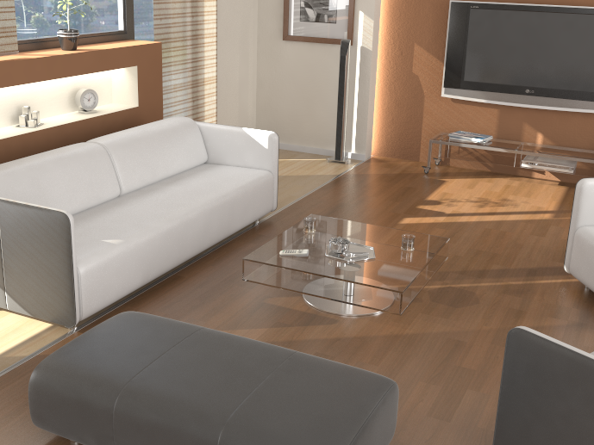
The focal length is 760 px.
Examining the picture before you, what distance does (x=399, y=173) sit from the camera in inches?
280

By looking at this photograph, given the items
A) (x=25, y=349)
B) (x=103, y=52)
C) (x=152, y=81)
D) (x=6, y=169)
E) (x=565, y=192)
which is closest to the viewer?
(x=25, y=349)

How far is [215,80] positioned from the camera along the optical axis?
23.1 ft

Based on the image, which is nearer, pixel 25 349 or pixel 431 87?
pixel 25 349

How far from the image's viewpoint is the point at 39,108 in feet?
17.4

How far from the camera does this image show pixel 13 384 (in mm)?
3396

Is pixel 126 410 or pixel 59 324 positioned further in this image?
pixel 59 324

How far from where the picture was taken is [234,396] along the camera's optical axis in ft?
8.93

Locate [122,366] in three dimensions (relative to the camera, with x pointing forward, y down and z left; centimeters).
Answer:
(290, 54, 66)

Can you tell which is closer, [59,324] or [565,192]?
[59,324]

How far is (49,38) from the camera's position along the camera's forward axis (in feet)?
17.6

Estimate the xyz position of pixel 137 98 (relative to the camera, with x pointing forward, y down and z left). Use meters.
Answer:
(5.90, -0.96, 1.24)

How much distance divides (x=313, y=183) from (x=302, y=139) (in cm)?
121

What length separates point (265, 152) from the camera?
556cm

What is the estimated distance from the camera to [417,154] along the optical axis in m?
7.55

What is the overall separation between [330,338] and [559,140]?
3.97 m

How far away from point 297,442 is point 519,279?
2.67 m

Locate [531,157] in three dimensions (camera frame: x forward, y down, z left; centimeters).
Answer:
(689, -59, -211)

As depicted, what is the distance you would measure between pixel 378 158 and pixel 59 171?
390cm

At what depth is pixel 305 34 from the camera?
743cm

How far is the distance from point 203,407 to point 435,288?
2.24 meters

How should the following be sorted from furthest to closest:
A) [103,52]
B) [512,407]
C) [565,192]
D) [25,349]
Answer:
[565,192]
[103,52]
[25,349]
[512,407]

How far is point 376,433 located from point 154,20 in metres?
4.32
